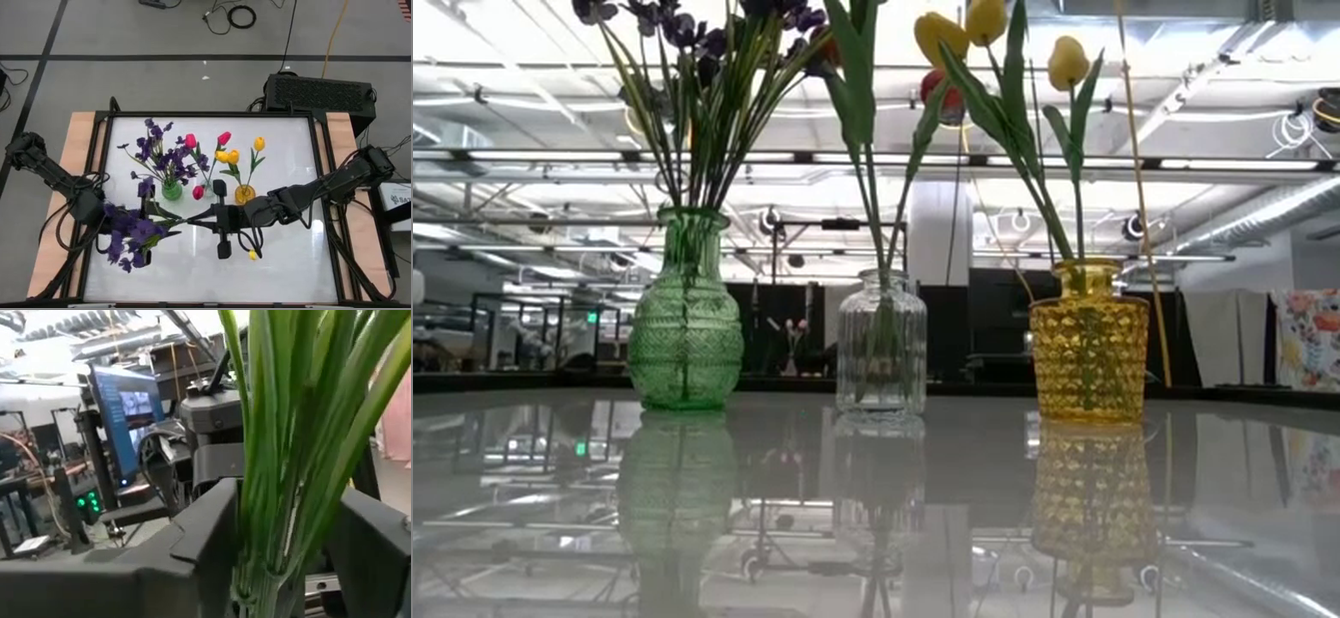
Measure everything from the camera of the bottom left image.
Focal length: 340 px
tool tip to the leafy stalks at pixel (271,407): 0.04m
